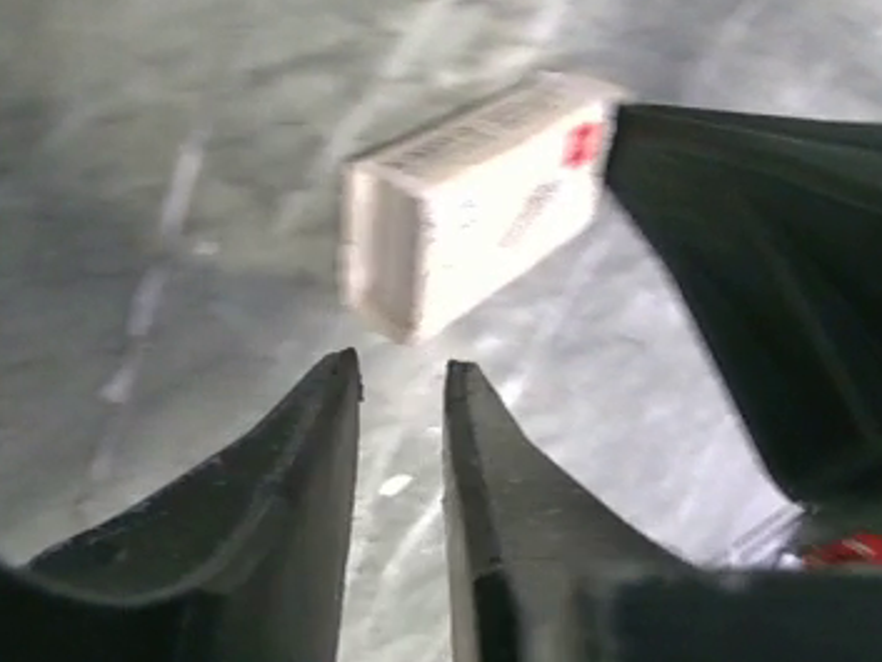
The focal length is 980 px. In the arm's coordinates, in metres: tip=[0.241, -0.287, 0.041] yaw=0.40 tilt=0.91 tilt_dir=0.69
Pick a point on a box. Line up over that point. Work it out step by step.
Box: pixel (455, 206)
Going straight down, the gripper lands at: (275, 302)
Error right in the image: about 0.024 m
Error up in the image: about 0.015 m
Image right, in the arm's axes = (cos(yaw), sin(yaw)) = (cos(0.40), sin(0.40)) = (0.921, 0.389)
Image up, in the arm's axes = (-sin(yaw), cos(yaw)) = (-0.389, 0.921)
Move = error right * image right + error up * image up = 0.024 * (0.921, 0.389) + 0.015 * (-0.389, 0.921) = (0.016, 0.023) m
Goal = tip + move = (0.241, -0.287) + (0.016, 0.023) = (0.257, -0.264) m
Length of the move = sqrt(0.016^2 + 0.023^2) = 0.028 m
Lined up already (within 0.02 m)? 0.028 >= 0.02, so no
